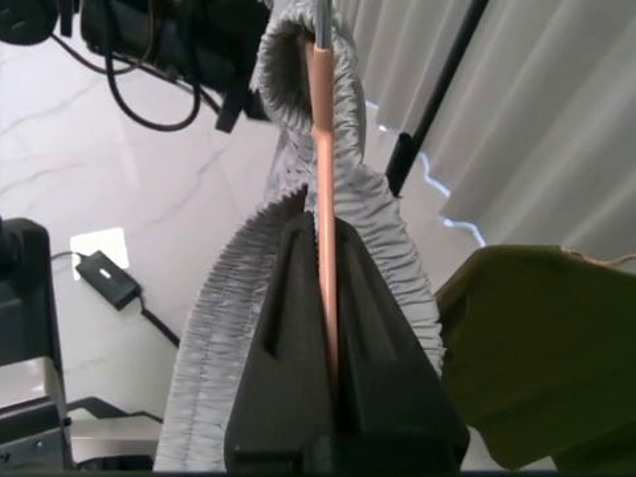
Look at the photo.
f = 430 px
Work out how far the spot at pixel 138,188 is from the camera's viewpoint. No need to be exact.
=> The spot at pixel 138,188 appears at a camera distance of 1.53 m.
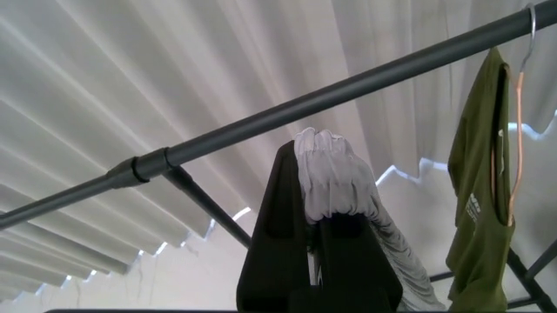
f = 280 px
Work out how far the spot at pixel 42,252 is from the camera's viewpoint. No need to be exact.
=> The spot at pixel 42,252 appears at a camera distance of 1.52 m.
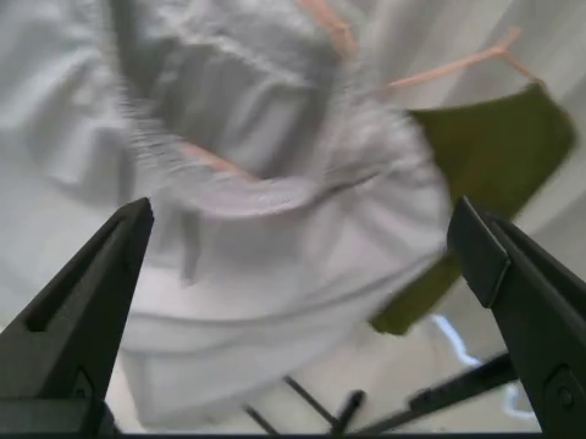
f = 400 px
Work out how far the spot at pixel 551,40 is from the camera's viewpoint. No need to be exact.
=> The spot at pixel 551,40 appears at a camera distance of 0.85 m.
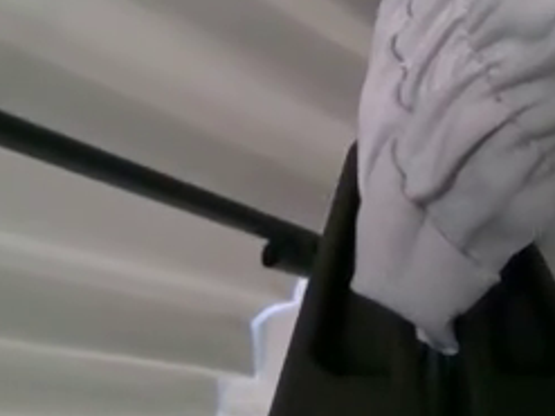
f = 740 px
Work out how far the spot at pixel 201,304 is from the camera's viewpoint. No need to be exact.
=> The spot at pixel 201,304 appears at a camera distance of 1.56 m.
